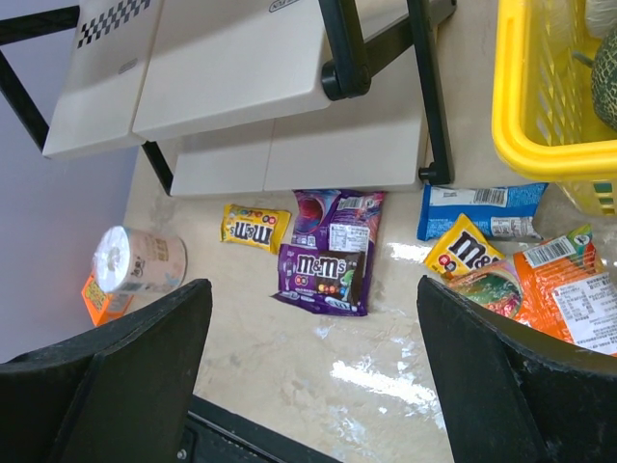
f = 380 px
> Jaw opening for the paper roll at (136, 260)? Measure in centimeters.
10.0 cm wide.
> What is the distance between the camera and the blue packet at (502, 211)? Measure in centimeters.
Estimated at 36.0 cm.
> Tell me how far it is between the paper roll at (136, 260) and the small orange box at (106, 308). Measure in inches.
About 8.1 in, straight-line.
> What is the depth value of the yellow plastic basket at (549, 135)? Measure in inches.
8.5 in.
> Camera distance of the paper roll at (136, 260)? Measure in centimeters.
Depth: 58.5 cm.
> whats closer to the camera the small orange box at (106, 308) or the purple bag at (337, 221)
It looks like the purple bag is nearer.
